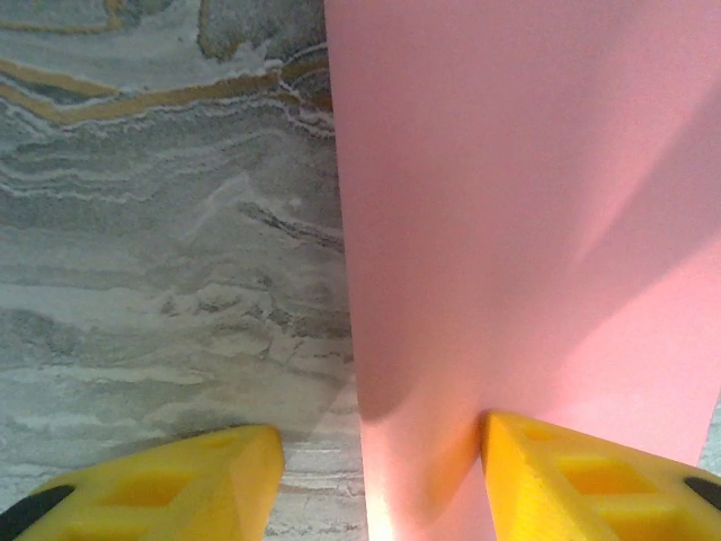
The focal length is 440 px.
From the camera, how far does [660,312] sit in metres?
0.096

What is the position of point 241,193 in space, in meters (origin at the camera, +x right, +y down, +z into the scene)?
(-0.020, -0.013, 0.071)

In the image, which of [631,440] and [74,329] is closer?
[74,329]

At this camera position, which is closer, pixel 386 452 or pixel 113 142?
pixel 113 142

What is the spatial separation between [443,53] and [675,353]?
0.086 metres

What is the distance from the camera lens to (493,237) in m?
0.082

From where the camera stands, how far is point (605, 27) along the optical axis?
0.234 feet

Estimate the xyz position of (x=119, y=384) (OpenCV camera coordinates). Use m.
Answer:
(-0.044, 0.021, 0.079)

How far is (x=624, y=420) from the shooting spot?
106 mm

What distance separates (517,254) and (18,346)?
0.089 metres

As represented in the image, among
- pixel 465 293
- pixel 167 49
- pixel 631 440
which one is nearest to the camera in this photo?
pixel 167 49

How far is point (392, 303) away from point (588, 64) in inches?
2.08

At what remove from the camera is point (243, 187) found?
0.232ft

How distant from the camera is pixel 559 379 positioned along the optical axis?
0.319ft

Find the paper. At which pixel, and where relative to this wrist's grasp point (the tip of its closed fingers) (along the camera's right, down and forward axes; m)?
(518, 225), offset (0.027, -0.043, -0.011)

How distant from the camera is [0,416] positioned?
0.077m

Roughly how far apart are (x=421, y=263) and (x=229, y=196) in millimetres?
35

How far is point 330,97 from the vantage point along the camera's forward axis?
6.8 centimetres
